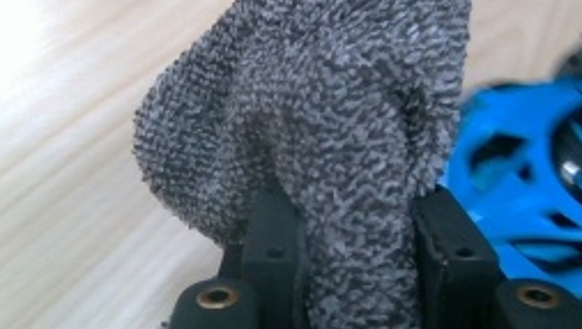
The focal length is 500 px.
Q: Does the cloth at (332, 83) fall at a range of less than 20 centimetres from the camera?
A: Yes
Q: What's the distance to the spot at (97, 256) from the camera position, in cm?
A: About 17.6 centimetres
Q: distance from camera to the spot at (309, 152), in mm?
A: About 88 millimetres
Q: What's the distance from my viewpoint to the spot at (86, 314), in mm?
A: About 165 millimetres
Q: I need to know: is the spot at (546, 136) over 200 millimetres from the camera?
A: No
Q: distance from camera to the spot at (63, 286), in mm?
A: About 168 millimetres
